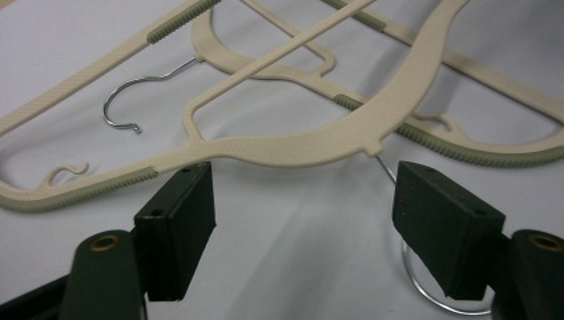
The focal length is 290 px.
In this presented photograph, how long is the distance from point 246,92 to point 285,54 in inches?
1.71

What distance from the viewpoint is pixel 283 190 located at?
155mm

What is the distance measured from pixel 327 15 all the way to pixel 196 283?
0.712ft

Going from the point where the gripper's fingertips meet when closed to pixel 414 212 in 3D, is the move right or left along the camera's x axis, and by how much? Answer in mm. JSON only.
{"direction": "right", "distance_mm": 31}

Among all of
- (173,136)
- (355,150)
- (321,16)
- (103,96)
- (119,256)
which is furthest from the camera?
(321,16)

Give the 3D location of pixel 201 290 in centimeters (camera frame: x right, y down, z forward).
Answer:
(-3.7, 6.0, 13.2)

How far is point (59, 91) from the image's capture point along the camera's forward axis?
0.689 ft

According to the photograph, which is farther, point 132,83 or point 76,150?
point 132,83

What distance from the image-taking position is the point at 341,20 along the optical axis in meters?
0.221

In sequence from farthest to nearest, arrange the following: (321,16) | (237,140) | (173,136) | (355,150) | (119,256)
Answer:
1. (321,16)
2. (173,136)
3. (237,140)
4. (355,150)
5. (119,256)

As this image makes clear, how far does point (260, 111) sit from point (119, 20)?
186 mm

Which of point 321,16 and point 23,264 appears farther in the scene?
point 321,16

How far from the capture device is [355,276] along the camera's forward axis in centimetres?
12.8

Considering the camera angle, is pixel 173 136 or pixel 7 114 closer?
pixel 173 136

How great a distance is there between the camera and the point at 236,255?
13.9 cm

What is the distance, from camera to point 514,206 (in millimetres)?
137

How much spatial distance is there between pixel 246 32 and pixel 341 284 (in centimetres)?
19.9

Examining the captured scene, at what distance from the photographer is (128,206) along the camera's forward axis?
0.526 feet

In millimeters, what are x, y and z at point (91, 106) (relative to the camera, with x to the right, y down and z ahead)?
(-139, -39, 208)

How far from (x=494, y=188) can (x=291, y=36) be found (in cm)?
16.9

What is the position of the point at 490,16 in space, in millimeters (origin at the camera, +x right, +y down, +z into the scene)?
(155, -107, 214)

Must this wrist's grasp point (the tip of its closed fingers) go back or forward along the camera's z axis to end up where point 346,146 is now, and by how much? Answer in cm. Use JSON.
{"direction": "forward", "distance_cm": 2.5}

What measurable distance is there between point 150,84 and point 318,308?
7.36 inches

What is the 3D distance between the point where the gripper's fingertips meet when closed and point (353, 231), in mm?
44

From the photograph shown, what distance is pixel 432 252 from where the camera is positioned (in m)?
0.080

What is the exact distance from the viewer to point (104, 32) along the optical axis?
0.258 metres

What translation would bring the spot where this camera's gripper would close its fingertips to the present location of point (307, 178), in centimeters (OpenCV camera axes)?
(0.4, 0.2, 4.4)
